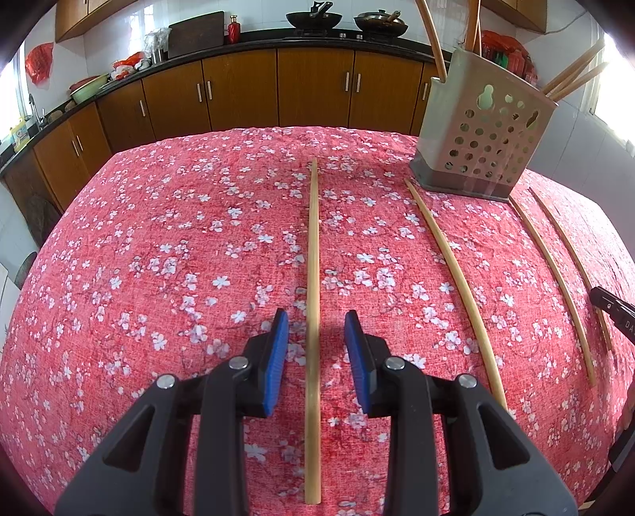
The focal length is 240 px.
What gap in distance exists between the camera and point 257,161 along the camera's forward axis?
0.231m

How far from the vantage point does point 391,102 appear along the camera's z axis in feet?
3.508

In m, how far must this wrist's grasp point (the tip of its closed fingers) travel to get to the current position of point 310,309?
0.008

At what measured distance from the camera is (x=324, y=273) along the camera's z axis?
0.490 ft

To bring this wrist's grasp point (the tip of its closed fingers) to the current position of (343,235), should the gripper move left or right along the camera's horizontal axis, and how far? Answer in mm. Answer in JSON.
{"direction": "right", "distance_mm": 19}

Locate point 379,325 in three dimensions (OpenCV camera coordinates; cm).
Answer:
(3.5, 3.7, 12.9)

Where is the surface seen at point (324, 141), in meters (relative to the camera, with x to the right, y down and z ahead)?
(0.010, -0.138, 0.264)

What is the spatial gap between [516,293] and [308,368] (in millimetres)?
163

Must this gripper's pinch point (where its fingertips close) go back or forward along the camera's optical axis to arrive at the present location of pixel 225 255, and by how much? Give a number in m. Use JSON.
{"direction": "forward", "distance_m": 0.024}

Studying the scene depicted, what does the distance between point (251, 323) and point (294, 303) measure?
2.7 cm

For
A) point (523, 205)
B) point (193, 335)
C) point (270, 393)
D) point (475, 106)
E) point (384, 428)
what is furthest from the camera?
point (523, 205)

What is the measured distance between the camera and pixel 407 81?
0.965 metres

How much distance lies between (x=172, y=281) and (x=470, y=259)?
0.214m

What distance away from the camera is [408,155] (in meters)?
0.257

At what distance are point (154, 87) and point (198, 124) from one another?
0.364 meters

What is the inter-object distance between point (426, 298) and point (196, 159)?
0.871 feet

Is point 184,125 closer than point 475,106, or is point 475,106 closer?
point 475,106

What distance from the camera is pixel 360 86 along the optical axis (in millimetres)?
999

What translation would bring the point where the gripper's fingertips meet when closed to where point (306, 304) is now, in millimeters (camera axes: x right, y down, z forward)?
(-6, -10, 5)

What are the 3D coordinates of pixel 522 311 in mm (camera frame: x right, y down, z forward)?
(153, 39, 130)

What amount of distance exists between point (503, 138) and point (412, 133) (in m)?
1.291

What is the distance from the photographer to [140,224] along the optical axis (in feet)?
0.566

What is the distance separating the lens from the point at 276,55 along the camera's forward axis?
33.17 inches

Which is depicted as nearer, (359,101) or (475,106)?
(475,106)

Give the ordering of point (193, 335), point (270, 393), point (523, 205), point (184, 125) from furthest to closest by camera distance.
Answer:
point (184, 125), point (523, 205), point (193, 335), point (270, 393)

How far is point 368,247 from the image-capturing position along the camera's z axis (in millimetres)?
164

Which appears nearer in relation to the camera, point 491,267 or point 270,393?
point 270,393
